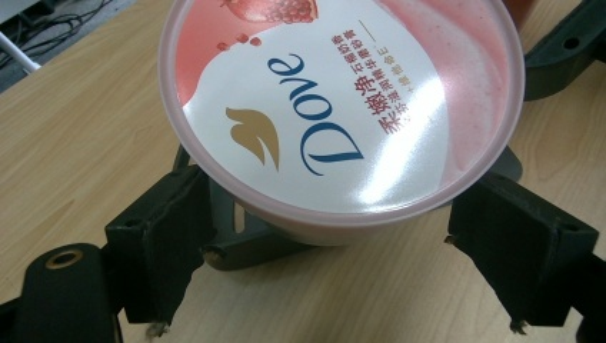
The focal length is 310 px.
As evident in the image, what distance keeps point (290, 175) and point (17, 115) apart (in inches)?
14.76

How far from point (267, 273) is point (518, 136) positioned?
0.196 m

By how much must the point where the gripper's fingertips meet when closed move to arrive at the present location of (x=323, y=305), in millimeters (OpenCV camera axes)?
(2, 69, 64)

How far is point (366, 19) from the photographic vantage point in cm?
7.9

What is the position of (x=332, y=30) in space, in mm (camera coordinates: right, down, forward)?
(7, -35, 78)

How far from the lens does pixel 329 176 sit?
0.066 metres

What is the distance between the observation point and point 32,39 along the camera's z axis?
66.37 inches

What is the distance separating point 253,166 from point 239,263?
131mm

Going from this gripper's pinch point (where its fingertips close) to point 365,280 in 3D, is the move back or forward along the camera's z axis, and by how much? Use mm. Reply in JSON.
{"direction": "forward", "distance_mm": 68}

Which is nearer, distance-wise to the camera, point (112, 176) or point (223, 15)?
point (223, 15)

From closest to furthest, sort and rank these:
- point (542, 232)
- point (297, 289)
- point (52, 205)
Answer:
point (542, 232)
point (297, 289)
point (52, 205)

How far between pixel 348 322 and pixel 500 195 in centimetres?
12.7

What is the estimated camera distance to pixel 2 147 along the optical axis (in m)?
0.285

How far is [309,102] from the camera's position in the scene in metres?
0.072

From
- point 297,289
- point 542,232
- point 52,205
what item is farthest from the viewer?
point 52,205

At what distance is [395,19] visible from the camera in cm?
7.9

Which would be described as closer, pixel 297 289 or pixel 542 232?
pixel 542 232

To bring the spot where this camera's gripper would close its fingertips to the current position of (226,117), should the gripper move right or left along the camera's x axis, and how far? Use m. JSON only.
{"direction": "left", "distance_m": 0.027}

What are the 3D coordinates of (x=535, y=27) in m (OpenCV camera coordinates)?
(0.203, -0.126, 0.269)

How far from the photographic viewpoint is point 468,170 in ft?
0.221

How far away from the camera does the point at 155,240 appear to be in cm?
6.7

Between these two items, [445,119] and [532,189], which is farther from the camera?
[532,189]

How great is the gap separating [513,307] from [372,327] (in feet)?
0.375

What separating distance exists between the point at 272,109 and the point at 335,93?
15 millimetres

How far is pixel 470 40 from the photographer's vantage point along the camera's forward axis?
7.6 cm

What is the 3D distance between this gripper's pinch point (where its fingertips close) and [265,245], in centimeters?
7.1

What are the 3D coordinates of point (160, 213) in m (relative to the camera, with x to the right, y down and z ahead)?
(-0.033, 0.010, 0.071)
